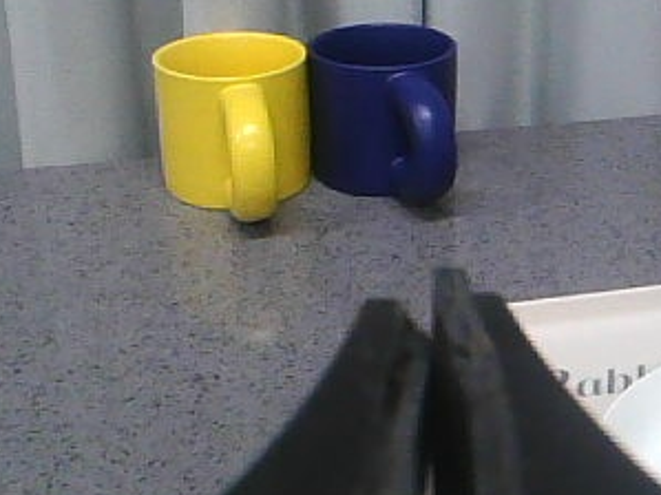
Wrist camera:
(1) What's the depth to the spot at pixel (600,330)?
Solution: 496 mm.
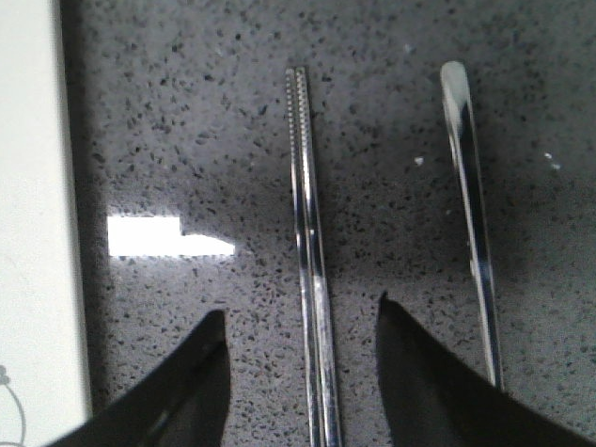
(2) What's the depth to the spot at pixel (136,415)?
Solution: 71 mm.
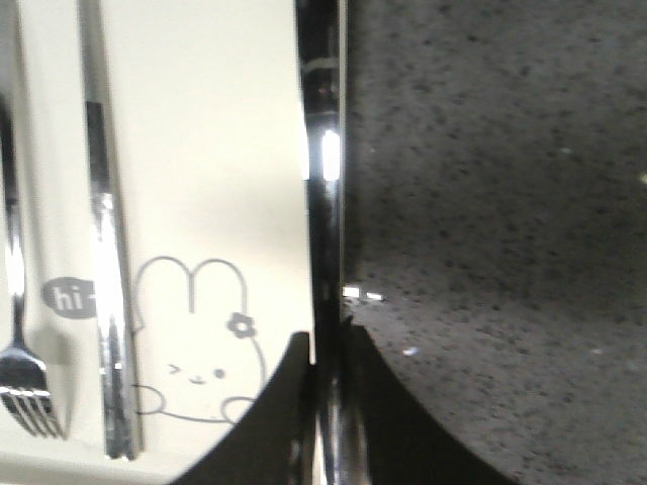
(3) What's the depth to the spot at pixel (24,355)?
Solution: 208 mm.
